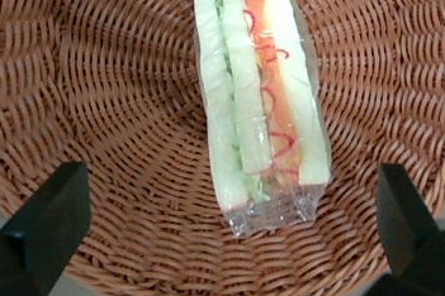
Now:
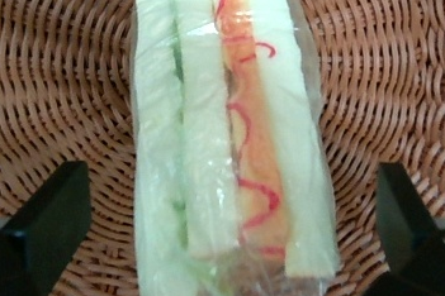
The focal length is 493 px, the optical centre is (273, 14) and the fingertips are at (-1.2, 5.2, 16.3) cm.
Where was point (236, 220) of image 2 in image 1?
[270, 150]
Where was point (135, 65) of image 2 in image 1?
[200, 66]
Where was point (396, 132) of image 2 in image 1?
[379, 112]
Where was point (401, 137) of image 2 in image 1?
[384, 116]
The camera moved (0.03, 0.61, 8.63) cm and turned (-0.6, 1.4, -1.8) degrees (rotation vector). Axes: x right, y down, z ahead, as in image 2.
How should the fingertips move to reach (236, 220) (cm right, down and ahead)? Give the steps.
In image 1: (270, 150)
Lens distortion: small
With the camera's turn undone = (270, 150) rotated by (0.6, -1.4, 1.8) degrees = (254, 144)
Parallax in y = 144 − 220 = -76 px
Pixels from centre = 144 − 14 = 130 px
Depth = (focal length × move down − pixels from centre × move ahead) ÷ parallax = (493 × 0.61 − 130 × 8.63) ÷ (-76) = (300.73 − 1121.9) ÷ (-76) = -821.17 ÷ (-76) = 10.8 cm
Right of the camera = (x − centre x) × depth ÷ focal length = (236 − 273) × 10.8 ÷ 493 = -0.8 cm
Down from the camera = (y − centre y) × depth ÷ focal length = (220 − 14) × 10.8 ÷ 493 = 4.5 cm
Offset = (right, down, depth) − fingertips = (-0.8, 4.5, 10.8) − (-1.2, 5.2, 16.3) = (0.4, -0.7, -5.5) cm
Is that point where the fingertips would close? no
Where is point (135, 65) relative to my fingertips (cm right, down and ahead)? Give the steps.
In image 1: (200, 66)
Lens distortion: small
With the camera's turn undone = (200, 66) rotated by (0.6, -1.4, 1.8) degrees = (186, 58)
Parallax in x = 186 − 135 = 51 px
Pixels from centre = 186 − 273 = -87 px
Depth = (focal length × move right − pixels from centre × move ahead) ÷ parallax = (493 × 0.03 − (-87) × 8.63) ÷ 51 = (14.79 − (-750.81)) ÷ 51 = 765.6 ÷ 51 = 15.0 cm
Right of the camera = (x − centre x) × depth ÷ focal length = (135 − 273) × 15.0 ÷ 493 = -4.2 cm
Down from the camera = (y − centre y) × depth ÷ focal length = (65 − 14) × 15.0 ÷ 493 = 1.6 cm
Offset = (right, down, depth) − fingertips = (-4.2, 1.6, 15.0) − (-1.2, 5.2, 16.3) = (-3.0, -3.6, -1.3) cm
Is that point where the fingertips would close? no
